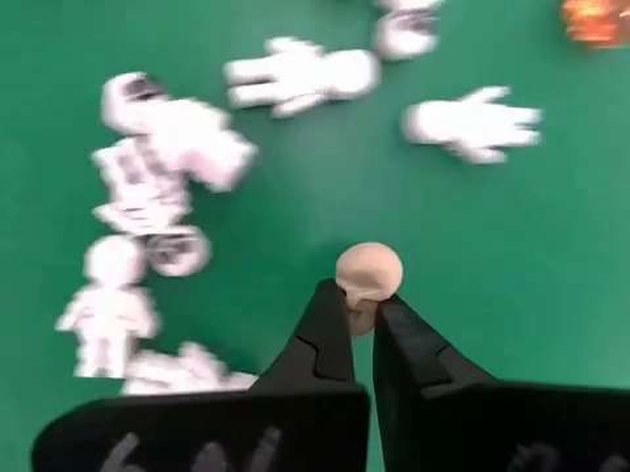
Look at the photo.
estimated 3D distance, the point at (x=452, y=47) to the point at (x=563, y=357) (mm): 102
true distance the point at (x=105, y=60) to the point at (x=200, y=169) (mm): 38
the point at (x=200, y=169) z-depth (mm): 101
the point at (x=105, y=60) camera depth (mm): 107
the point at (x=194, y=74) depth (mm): 110
